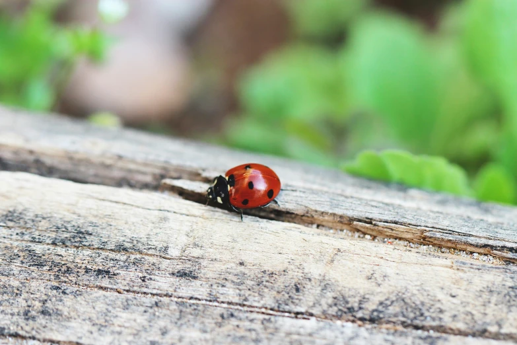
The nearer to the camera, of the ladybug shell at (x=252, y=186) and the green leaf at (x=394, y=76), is the ladybug shell.
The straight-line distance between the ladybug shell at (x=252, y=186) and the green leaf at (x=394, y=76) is 2 inches.
